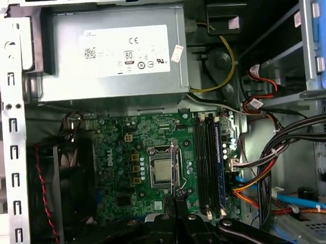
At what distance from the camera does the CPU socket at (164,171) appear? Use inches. 12.3 in.
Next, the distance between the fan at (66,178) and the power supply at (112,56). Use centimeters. 12.9 cm.
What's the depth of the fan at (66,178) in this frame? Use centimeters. 20.2 cm.
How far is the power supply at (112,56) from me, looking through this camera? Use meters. 0.178 m.
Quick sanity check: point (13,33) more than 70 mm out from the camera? Yes.
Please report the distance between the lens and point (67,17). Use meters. 0.177 m.
